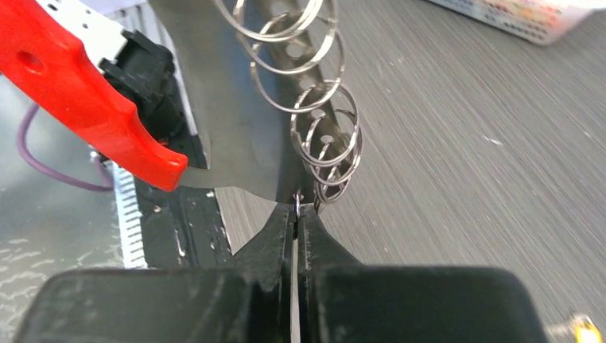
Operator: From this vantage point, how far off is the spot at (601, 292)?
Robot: Maybe 0.366 m.
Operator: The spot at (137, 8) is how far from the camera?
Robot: Around 0.648 m.
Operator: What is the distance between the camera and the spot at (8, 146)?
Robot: About 0.519 m.
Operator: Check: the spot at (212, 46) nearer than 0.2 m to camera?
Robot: Yes
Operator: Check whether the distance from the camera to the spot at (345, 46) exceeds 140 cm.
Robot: No
